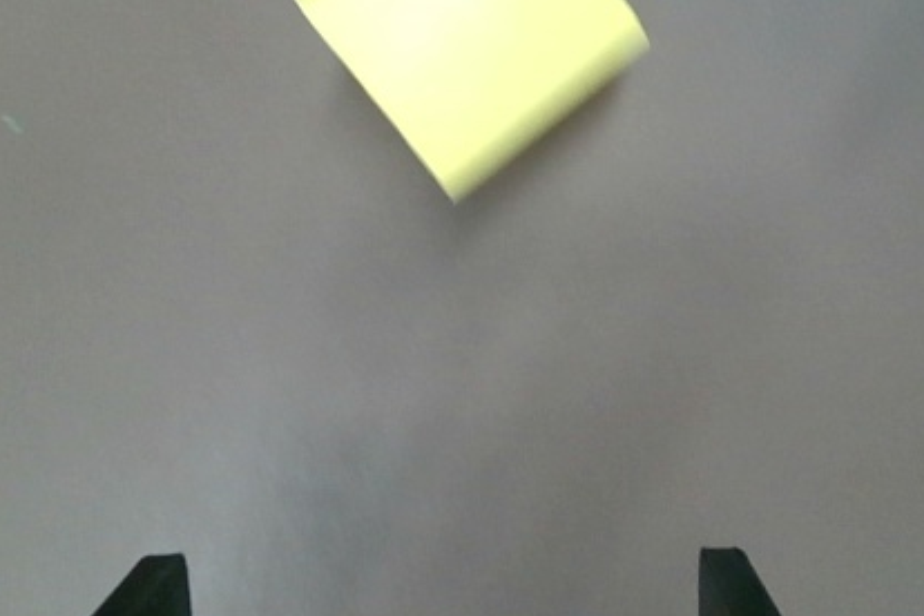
<question>Tell me how to nudge the arm so it's aiming right at the yellow cube at (463, 1).</question>
<answer>right 1mm / up 115mm</answer>
<question>How far forward, along the gripper's axis, is the yellow cube at (463, 1) from the tips of the jaws?</question>
<answer>65mm</answer>
